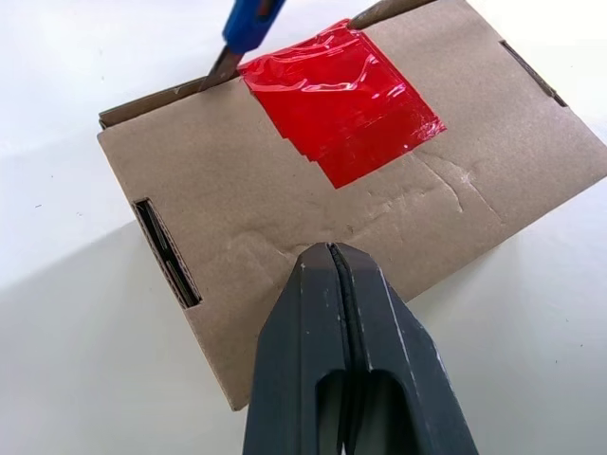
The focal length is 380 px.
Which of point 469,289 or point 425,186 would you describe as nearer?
point 425,186

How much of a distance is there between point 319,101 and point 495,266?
0.107m

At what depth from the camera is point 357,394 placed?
60 millimetres

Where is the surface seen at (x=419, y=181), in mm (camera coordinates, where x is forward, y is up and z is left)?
(112, 14, -35)

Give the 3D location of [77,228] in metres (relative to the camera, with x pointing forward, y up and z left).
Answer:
(0.163, 0.000, 0.099)

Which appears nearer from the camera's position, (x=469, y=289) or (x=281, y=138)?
(x=281, y=138)

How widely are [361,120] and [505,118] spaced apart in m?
0.049

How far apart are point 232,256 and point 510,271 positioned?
0.127 m

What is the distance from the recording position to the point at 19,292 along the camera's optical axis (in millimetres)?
153

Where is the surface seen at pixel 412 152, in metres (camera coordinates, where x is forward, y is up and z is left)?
(0.116, 0.024, -0.034)

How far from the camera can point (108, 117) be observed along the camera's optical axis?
0.113 meters

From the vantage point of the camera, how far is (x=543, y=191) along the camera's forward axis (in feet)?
0.373

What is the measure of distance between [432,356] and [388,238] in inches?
1.85

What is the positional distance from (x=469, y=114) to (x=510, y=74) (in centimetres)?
2.6

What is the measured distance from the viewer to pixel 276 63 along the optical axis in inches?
4.95

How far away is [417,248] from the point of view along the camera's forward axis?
0.345 feet

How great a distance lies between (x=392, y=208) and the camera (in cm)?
10.9

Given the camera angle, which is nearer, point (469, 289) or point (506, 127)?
point (506, 127)

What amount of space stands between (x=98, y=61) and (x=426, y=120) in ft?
0.571

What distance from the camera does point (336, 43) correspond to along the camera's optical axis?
0.426 ft

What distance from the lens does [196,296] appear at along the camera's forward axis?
0.315 feet
